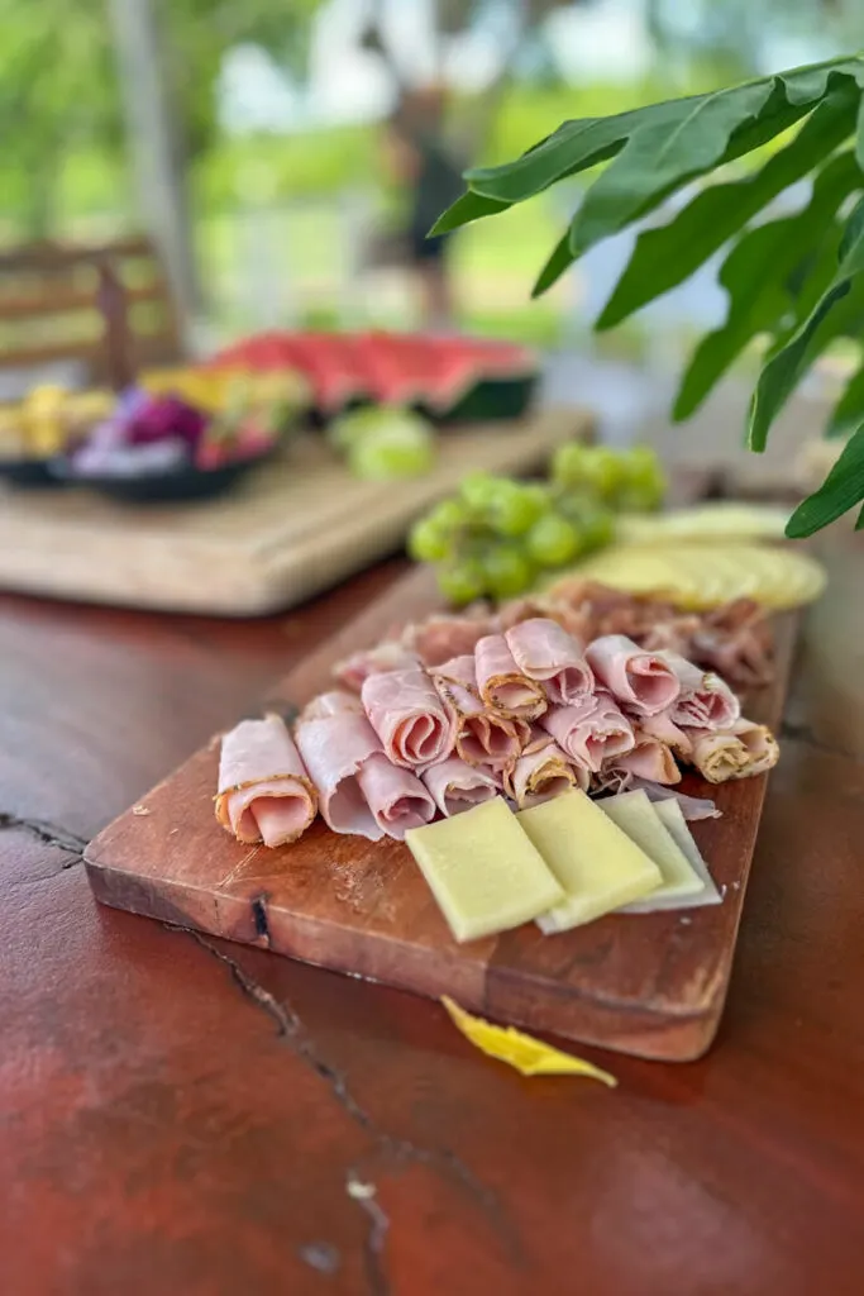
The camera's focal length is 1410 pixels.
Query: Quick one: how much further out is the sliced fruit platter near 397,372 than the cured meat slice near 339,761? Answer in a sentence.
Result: My estimate is 708 millimeters.
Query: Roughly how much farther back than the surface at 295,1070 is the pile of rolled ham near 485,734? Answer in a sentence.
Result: The pile of rolled ham near 485,734 is farther by 92 millimeters.
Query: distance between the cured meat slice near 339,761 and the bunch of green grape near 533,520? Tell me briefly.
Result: 305 millimeters or so.
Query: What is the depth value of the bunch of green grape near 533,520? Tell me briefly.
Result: Estimated at 887 millimeters.
